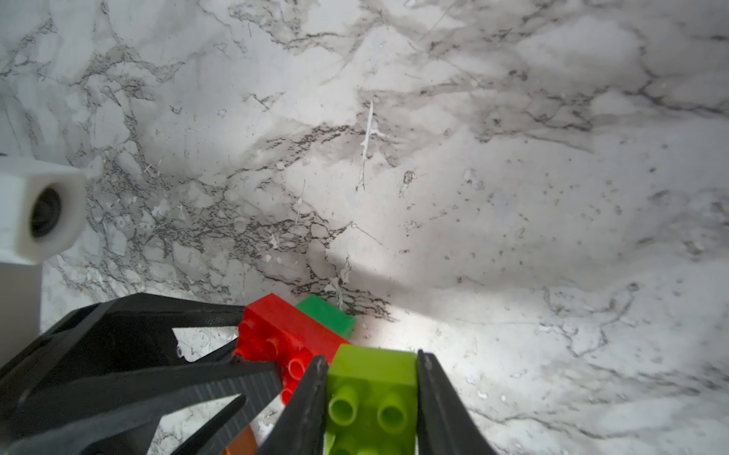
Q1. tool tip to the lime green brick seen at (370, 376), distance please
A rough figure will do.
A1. Right now, the lime green brick seen at (370, 376) is 2 centimetres from the gripper tips.

